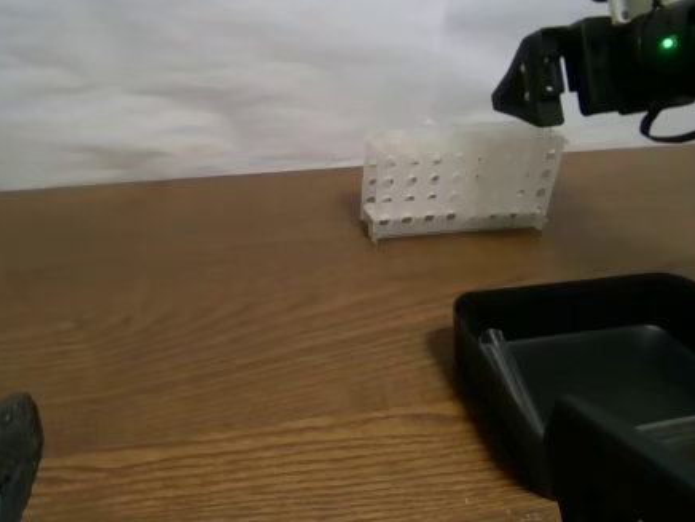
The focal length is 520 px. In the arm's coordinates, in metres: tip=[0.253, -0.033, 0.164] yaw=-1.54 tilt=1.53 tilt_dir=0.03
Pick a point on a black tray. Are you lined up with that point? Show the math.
Black tray: pixel (630, 340)
Going straight down, the gripper lands: below the image
Error right in the image ≈ 0.238 m
Error up in the image ≈ 0.226 m
Image right, in the arm's axes = (cos(yaw), sin(yaw)) = (cos(-1.54), sin(-1.54)) = (0.031, -1.000)
Image up, in the arm's axes = (-sin(yaw), cos(yaw)) = (1.000, 0.031)
Move = error right · image right + error up · image up = 0.238 · (0.031, -1.000) + 0.226 · (1.000, 0.031) = (0.233, -0.231) m
Target = tip + move = (0.253, -0.033) + (0.233, -0.231) = (0.486, -0.264) m
Distance to move = √(0.233² + (-0.231)²) = 0.328 m
Lined up (within 0.02 m)? 0.328 ≥ 0.02, so no
